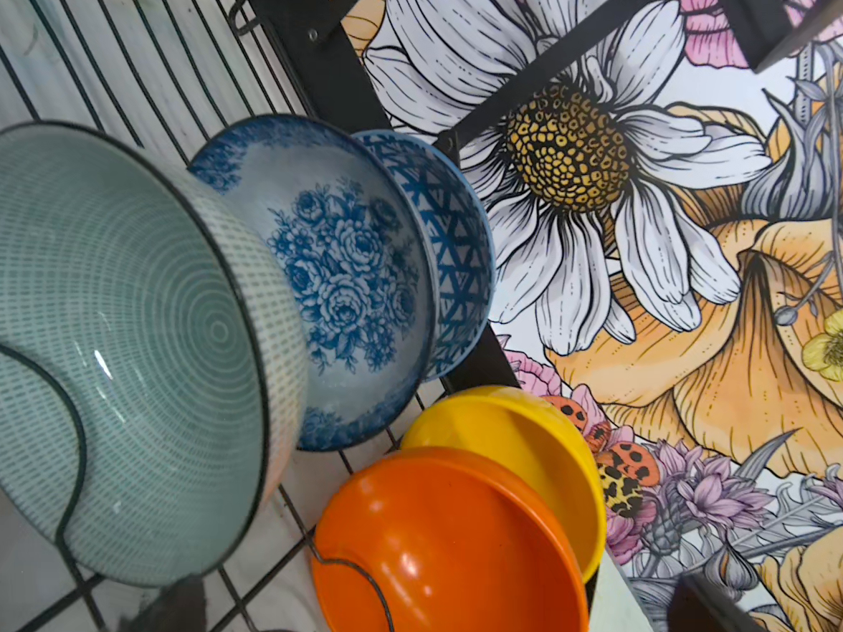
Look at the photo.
1. With pixel x growing to the right, is the wallpaper's x-coordinate larger or smaller than the gripper's in the camera image?
larger
2. Which way, left or right, is the wrong direction to pan the camera to centre the pale mint bowl at (97, 263)?
right
